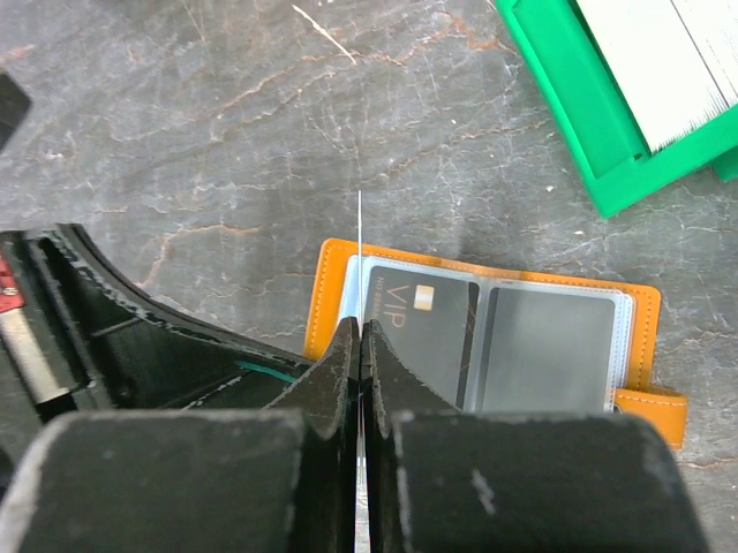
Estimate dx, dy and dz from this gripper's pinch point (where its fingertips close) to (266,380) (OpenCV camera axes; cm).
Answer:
(-3.9, 2.5, 3.8)

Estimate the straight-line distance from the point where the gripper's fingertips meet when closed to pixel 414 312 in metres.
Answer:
0.068

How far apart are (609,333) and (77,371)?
8.07 inches

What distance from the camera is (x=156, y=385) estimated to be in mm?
165

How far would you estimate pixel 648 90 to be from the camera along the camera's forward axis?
6.25 inches

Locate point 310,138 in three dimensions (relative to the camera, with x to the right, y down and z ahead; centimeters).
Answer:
(-3.5, -8.6, 27.8)

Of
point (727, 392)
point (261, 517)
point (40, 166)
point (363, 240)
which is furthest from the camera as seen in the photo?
point (40, 166)

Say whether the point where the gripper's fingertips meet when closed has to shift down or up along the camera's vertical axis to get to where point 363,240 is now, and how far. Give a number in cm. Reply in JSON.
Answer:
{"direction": "up", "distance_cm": 3.9}

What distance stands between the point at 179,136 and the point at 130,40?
0.350ft

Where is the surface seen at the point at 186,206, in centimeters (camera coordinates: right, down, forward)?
(-12.5, -4.9, 31.0)

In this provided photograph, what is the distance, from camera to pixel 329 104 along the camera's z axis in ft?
0.904

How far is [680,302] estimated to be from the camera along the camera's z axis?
195 millimetres

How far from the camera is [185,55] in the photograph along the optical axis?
0.329 metres

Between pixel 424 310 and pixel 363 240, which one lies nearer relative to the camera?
pixel 424 310

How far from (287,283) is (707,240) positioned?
8.32 inches

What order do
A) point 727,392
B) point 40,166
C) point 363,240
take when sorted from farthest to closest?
point 40,166 → point 363,240 → point 727,392

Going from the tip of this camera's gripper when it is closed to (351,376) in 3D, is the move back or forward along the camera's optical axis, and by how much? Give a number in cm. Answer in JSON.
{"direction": "back", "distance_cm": 5.1}

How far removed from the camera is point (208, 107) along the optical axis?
0.314 meters

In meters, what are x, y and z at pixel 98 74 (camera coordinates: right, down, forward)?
(-0.219, -0.166, 0.365)

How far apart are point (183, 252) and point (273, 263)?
74mm

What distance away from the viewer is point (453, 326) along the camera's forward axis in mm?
215

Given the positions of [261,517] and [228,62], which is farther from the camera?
[228,62]

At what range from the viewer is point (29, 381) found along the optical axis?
0.426 feet

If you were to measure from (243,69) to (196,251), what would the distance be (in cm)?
12.8

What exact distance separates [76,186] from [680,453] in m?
0.429

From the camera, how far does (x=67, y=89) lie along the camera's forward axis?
1.239 feet

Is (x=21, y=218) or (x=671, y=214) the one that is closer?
(x=671, y=214)
